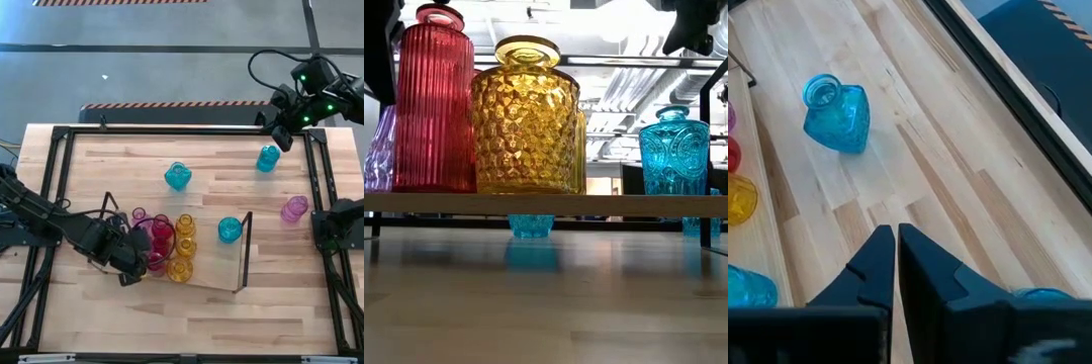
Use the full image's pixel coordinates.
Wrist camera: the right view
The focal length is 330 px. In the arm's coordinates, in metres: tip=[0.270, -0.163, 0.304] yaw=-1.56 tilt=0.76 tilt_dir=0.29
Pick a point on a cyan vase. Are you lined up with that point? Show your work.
Cyan vase: at (837, 114)
Spot straight below the gripper: (938, 289)
Gap right in the image ≈ -0.095 m
Gap up in the image ≈ 0.190 m
Image right, in the arm's axes = (cos(yaw), sin(yaw)) = (cos(-1.56), sin(-1.56)) = (0.011, -1.000)
Image up, in the arm's axes = (-sin(yaw), cos(yaw)) = (1.000, 0.011)
Move = gap right * image right + gap up * image up = -0.095 * (0.011, -1.000) + 0.190 * (1.000, 0.011) = (0.189, 0.097) m
Goal = tip + move = (0.270, -0.163) + (0.189, 0.097) = (0.459, -0.066) m
Distance to move = sqrt(0.189^2 + 0.097^2) = 0.212 m
Lined up (within 0.02 m)? 0.212 >= 0.02, so no
